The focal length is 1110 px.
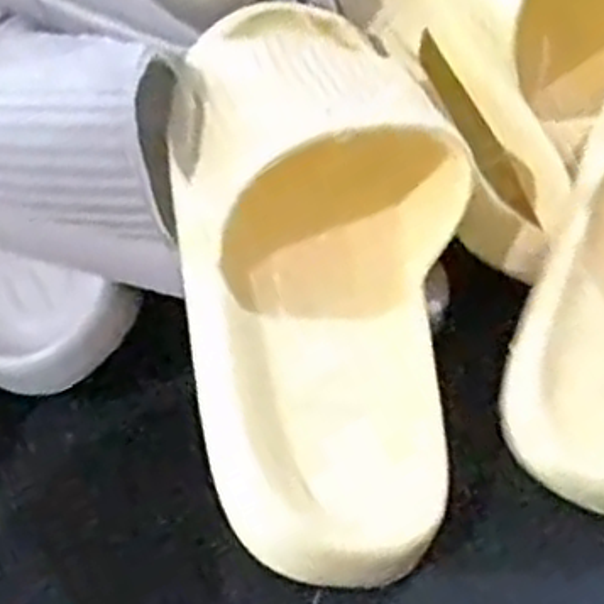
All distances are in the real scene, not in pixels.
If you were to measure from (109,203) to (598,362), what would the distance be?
0.186m

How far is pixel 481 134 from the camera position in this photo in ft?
1.613

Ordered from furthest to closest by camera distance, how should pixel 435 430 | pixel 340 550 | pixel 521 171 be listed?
pixel 521 171 → pixel 435 430 → pixel 340 550

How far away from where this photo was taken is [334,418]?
387 millimetres

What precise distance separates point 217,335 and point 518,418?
4.36 inches

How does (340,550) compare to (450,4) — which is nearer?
(340,550)

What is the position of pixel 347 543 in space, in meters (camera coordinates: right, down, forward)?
(0.015, 0.079, 0.358)

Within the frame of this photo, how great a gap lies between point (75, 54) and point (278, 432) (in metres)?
0.162

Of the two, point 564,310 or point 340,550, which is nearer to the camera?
point 340,550

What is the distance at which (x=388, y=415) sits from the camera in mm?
392

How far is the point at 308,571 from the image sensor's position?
0.357 metres

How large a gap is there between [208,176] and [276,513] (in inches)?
5.12

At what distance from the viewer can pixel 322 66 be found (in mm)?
457

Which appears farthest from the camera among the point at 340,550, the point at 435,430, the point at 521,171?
the point at 521,171

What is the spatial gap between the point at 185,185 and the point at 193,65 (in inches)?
2.34

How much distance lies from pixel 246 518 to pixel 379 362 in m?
0.079

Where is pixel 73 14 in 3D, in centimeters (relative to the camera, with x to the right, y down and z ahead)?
(-11.0, -13.9, 54.9)

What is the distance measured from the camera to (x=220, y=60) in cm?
45.1

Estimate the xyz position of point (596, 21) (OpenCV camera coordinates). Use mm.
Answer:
(122, -116, 471)

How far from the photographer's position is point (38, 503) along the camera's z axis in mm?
423

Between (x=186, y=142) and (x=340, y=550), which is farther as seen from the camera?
(x=186, y=142)

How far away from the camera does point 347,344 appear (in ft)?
1.334

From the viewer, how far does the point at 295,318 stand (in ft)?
1.344
